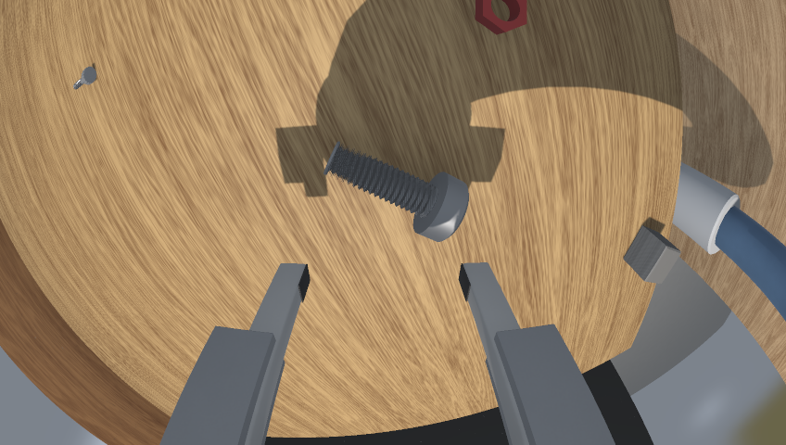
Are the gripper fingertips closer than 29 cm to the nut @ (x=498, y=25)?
Yes.
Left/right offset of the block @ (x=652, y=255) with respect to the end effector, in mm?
Right 237 mm.
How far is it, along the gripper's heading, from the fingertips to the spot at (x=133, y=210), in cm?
About 6.0 cm.
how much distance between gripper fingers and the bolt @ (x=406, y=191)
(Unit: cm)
About 4.5 cm.
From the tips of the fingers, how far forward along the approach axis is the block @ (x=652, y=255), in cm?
About 3.7 cm.
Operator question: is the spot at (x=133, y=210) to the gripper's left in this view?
Yes.
